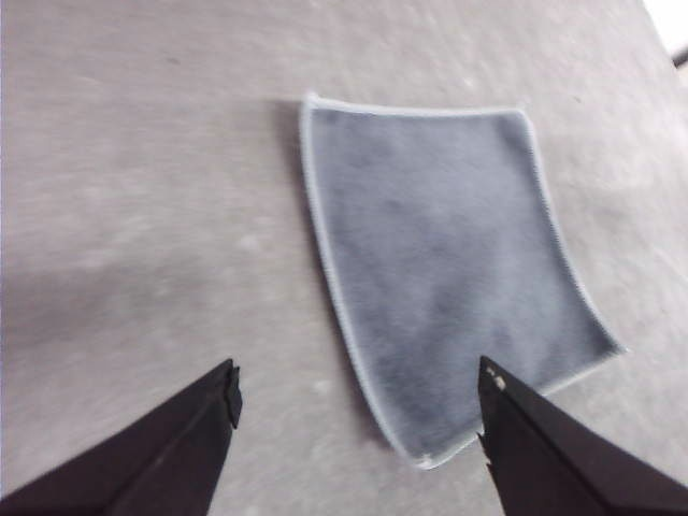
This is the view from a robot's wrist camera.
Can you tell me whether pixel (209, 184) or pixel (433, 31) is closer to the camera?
pixel (209, 184)
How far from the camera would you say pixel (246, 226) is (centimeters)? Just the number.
27.4
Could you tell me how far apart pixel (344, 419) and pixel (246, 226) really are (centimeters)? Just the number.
12.0
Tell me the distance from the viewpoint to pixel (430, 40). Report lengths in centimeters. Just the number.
43.3
